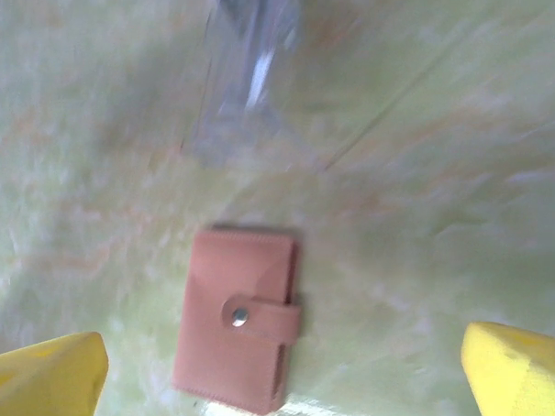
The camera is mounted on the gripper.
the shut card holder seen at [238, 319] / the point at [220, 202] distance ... 8.6cm
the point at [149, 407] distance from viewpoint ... 25.5cm
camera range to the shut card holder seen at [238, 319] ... 22.7cm
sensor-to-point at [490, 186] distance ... 19.9cm
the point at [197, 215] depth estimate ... 27.1cm
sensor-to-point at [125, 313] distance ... 27.9cm
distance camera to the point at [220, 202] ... 26.5cm
